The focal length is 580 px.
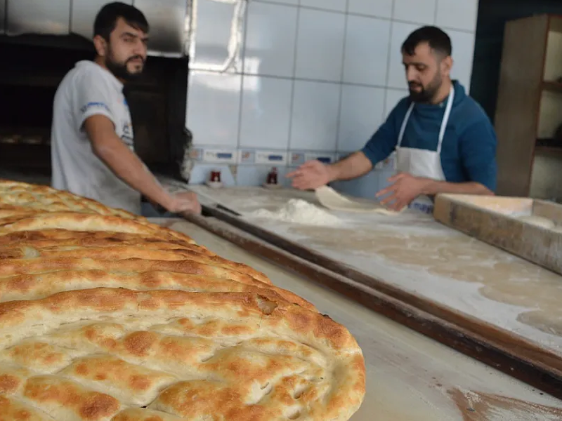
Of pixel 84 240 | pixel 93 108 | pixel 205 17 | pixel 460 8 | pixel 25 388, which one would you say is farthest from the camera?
pixel 460 8

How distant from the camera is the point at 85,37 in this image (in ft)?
10.5

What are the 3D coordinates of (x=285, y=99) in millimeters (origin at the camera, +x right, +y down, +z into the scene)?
(27, -703, 3724)

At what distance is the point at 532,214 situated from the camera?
2.40m

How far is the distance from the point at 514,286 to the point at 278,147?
236cm

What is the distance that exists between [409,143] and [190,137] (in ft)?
4.19

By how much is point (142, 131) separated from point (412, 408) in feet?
10.9

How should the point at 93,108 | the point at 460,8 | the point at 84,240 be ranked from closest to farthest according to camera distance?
the point at 84,240, the point at 93,108, the point at 460,8

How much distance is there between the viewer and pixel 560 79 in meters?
4.58

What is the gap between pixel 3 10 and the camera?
3000 millimetres

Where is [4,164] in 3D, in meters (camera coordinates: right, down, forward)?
(-1.75, -0.29, 3.59)

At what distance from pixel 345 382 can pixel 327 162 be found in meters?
3.25

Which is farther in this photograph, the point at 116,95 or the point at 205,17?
the point at 205,17

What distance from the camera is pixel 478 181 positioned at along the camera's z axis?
9.52ft

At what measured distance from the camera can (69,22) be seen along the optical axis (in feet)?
10.4

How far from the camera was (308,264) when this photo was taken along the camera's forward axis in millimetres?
1484

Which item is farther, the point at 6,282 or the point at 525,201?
the point at 525,201

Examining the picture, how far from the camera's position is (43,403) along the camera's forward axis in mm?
579

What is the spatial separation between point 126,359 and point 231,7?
3158 mm

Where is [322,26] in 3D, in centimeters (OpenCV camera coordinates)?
(26, -117, 374)

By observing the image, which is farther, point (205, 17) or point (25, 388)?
point (205, 17)

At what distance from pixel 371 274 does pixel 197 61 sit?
230 centimetres

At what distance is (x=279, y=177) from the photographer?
3.77 meters
